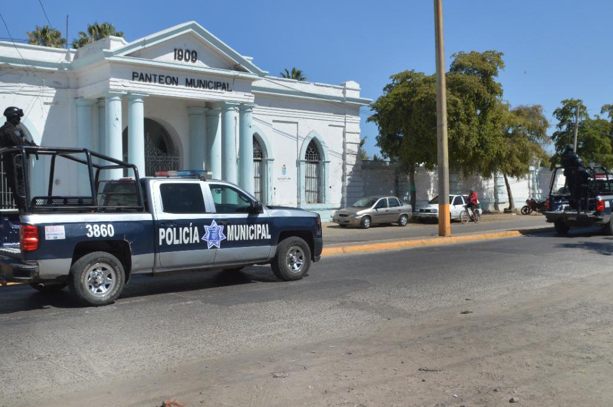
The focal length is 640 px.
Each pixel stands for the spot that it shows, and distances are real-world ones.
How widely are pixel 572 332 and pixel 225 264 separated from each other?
519 cm

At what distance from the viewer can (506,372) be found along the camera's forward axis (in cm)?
574

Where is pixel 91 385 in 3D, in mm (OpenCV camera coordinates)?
(-1843, 1558, 5405)

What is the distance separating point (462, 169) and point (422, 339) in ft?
94.6

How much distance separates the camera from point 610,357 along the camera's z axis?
20.5 ft

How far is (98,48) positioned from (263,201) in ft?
30.3

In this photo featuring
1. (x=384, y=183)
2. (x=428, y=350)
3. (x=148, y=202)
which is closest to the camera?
(x=428, y=350)

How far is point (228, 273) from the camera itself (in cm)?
1166

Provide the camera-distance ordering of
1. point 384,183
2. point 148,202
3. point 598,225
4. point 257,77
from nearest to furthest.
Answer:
point 148,202 < point 598,225 < point 257,77 < point 384,183

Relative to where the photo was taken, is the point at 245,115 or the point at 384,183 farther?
the point at 384,183

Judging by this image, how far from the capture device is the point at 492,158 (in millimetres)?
31629

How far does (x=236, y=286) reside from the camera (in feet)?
34.4

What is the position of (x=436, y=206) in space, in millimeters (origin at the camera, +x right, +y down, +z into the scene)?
(6078, 145, 30044)

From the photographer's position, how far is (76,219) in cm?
853

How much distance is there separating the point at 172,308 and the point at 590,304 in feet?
18.9

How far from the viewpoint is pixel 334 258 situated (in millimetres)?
14675

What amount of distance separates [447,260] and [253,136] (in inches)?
605

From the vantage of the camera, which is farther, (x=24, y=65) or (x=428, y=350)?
(x=24, y=65)

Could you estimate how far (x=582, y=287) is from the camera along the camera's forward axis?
10244mm

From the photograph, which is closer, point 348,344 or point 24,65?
point 348,344

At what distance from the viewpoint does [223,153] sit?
954 inches

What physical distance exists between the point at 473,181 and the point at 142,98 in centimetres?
2359

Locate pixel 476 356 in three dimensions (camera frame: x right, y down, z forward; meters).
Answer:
(1.67, 1.50, 6.27)
